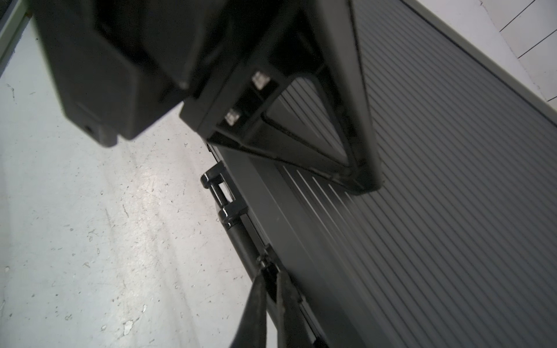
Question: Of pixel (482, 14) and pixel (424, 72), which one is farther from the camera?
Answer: I'd go with pixel (482, 14).

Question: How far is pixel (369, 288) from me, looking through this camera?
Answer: Its depth is about 95 mm.

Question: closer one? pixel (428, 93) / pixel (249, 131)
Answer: That's pixel (249, 131).

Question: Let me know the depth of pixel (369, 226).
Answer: Roughly 104 mm from the viewpoint.

